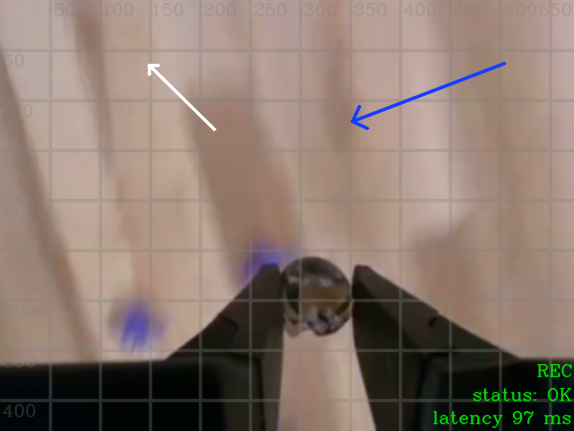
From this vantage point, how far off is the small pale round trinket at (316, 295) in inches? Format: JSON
{"value_in": 3.9}
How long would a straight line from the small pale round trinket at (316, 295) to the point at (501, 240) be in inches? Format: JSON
{"value_in": 6.1}
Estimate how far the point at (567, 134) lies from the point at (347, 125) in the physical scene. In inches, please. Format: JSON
{"value_in": 4.5}
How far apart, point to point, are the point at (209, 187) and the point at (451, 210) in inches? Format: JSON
{"value_in": 5.2}
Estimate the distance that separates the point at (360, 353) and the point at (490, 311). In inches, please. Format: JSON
{"value_in": 6.0}
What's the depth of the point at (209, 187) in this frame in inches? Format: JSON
{"value_in": 8.4}
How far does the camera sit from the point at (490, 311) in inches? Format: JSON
{"value_in": 8.3}
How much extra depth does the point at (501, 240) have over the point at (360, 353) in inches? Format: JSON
{"value_in": 4.5}
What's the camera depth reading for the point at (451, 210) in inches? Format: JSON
{"value_in": 8.2}
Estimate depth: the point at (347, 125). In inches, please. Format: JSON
{"value_in": 8.1}
